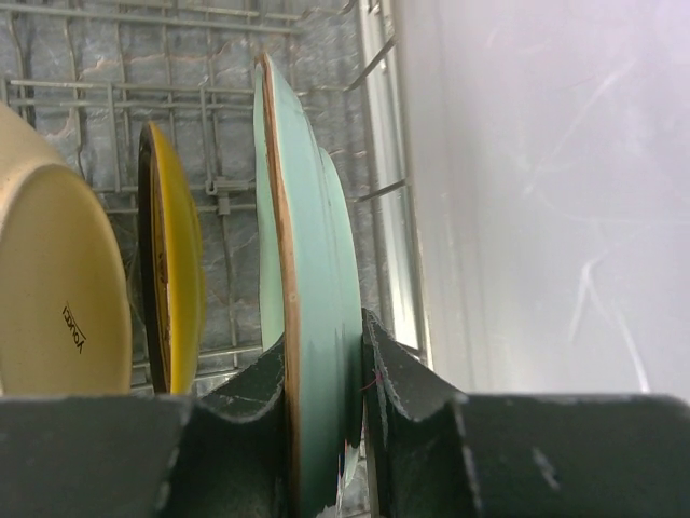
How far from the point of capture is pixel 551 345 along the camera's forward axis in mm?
265

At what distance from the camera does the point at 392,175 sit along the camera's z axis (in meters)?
0.348

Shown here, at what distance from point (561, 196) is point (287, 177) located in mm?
207

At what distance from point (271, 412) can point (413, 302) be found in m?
0.294

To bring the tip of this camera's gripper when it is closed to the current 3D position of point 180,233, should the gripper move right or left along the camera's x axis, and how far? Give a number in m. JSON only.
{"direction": "left", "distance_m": 0.061}

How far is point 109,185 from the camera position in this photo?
0.917ft

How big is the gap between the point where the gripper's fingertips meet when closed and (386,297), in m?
0.199

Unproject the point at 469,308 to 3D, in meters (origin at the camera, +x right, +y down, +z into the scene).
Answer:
(0.103, 0.039, 0.343)

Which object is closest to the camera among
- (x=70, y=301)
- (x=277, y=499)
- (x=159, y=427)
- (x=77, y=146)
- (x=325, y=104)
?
(x=159, y=427)

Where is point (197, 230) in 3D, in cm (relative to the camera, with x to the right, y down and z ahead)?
(-6.5, -1.3, 19.0)

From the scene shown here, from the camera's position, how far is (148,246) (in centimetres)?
28.3

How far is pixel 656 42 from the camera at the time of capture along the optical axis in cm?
18.7

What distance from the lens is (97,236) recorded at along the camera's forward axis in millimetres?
216

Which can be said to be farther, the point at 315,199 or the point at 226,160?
the point at 226,160

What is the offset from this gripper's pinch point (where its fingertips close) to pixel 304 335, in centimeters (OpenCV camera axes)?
(-0.6, -0.6, -6.4)

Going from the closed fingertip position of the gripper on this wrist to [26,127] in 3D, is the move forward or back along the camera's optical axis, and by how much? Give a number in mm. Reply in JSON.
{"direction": "forward", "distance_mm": 28}

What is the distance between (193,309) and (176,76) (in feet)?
0.675

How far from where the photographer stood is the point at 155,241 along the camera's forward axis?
10.82 inches

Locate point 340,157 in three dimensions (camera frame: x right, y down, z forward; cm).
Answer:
(-0.2, -8.1, 33.4)

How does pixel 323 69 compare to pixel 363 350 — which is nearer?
pixel 363 350

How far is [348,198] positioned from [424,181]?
0.275 ft

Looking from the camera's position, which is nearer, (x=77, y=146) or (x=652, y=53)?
(x=652, y=53)

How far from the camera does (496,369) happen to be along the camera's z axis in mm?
318

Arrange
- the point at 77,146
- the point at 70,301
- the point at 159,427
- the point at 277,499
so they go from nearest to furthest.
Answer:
1. the point at 159,427
2. the point at 277,499
3. the point at 70,301
4. the point at 77,146

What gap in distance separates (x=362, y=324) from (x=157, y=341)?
19.5 centimetres

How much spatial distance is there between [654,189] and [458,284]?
0.175m

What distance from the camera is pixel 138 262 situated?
285 mm
